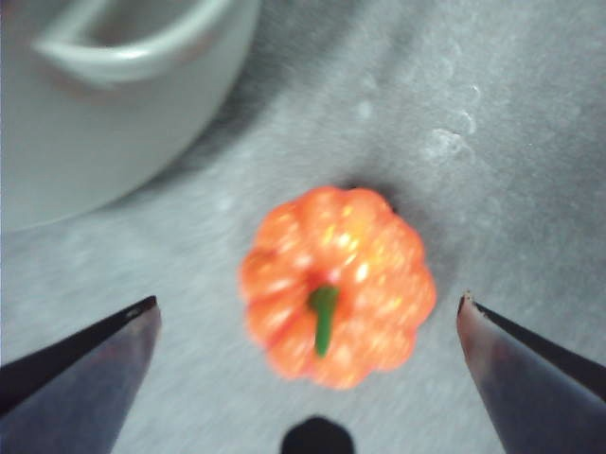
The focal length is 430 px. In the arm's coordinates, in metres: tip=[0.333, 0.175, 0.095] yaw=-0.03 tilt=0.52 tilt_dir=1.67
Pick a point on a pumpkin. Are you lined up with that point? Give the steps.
Pumpkin: at (338, 285)
Going straight down, the gripper lands at: (314, 304)
Error right in the picture ≈ 0.010 m
Error up in the picture ≈ 0.007 m
Picture right, in the arm's axes = (cos(yaw), sin(yaw)) = (cos(-0.03), sin(-0.03)) = (1.000, -0.030)
Picture up, in the arm's axes = (-sin(yaw), cos(yaw)) = (0.030, 1.000)
Move = error right * picture right + error up * picture up = 0.010 * (1.000, -0.030) + 0.007 * (0.030, 1.000) = (0.010, 0.007) m
Goal = tip + move = (0.333, 0.175) + (0.010, 0.007) = (0.343, 0.182) m
Length of the move = sqrt(0.010^2 + 0.007^2) = 0.012 m
Lined up (within 0.02 m)? 0.012 < 0.02, so yes
